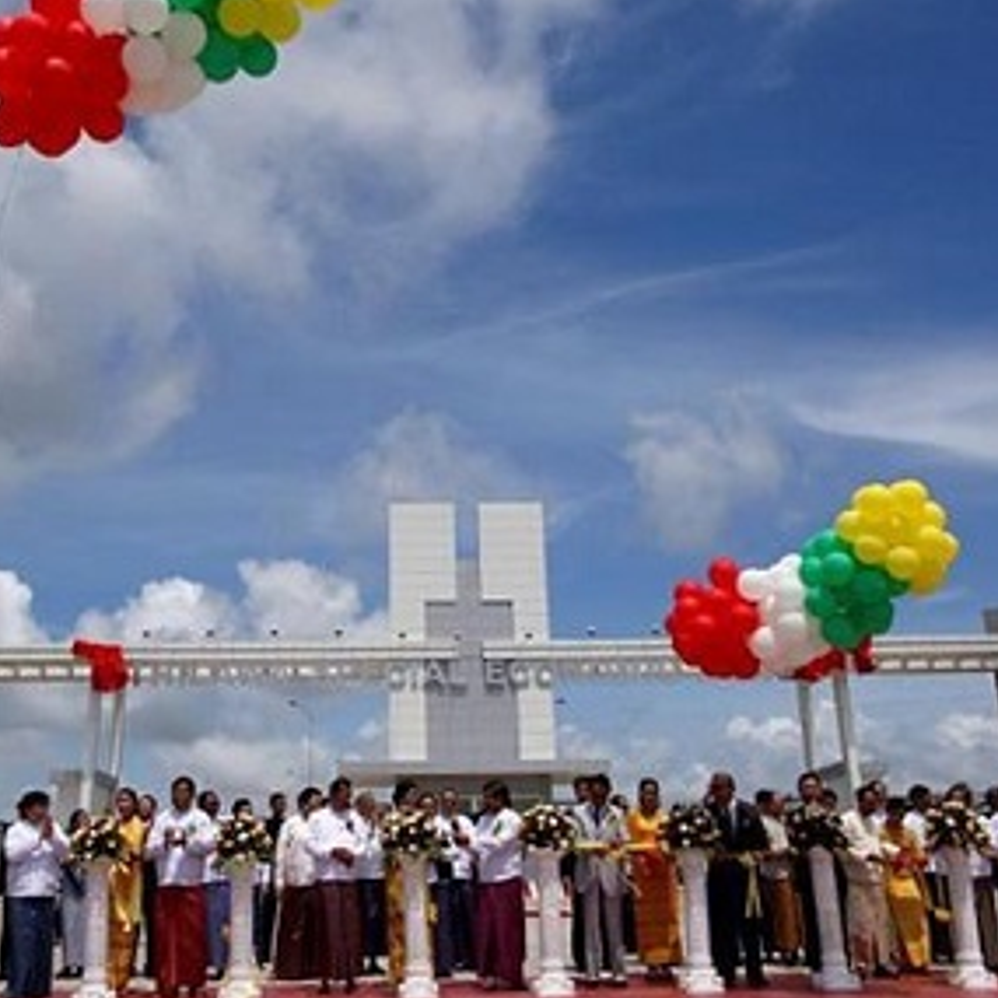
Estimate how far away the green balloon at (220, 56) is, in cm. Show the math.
Edges: (217, 29), (217, 83)
True size ≈ 38.3 cm
Apparent size = 83 − 29 = 54 px
Focal length ≈ 1250 px
Depth = focal length × true size ÷ apparent size = 1250 × 38.3 ÷ 54 = 886.6 cm
